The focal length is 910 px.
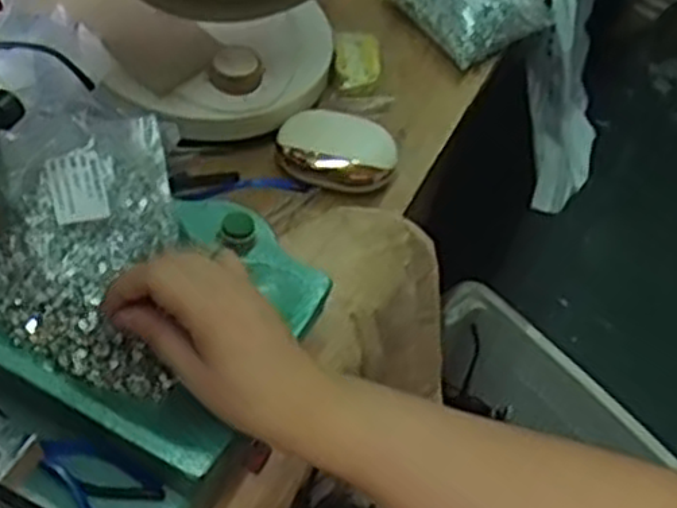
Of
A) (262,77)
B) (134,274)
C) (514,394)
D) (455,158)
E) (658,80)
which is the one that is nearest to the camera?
(134,274)

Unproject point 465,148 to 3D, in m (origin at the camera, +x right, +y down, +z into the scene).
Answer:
(0.212, -0.176, 1.537)

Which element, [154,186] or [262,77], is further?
[262,77]

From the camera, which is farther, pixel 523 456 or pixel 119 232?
pixel 119 232

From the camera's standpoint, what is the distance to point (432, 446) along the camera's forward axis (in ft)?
1.442

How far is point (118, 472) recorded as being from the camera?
1.554 ft

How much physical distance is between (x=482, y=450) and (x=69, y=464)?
213 mm

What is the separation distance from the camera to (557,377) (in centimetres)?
117.0

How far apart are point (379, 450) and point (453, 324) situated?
0.788m

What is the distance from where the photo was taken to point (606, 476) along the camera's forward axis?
16.90 inches

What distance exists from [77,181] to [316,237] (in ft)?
0.577

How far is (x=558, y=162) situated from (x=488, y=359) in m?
0.304

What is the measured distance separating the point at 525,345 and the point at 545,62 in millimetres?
390

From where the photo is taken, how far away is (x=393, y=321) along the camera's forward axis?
668mm

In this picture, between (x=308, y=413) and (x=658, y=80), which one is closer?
(x=308, y=413)

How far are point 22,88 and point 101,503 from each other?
313mm

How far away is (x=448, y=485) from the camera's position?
1.436 feet

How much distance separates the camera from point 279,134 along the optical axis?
26.33 inches

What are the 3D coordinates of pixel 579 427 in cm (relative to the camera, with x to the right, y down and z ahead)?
(30.4, 22.1, 118.2)

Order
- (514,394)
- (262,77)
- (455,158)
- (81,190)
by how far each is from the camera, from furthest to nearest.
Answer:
(455,158) > (514,394) > (262,77) > (81,190)

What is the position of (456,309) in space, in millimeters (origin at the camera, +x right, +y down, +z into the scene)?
(155, 73, 1214)

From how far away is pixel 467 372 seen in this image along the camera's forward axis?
1.248 m

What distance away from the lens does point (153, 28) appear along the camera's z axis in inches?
26.05
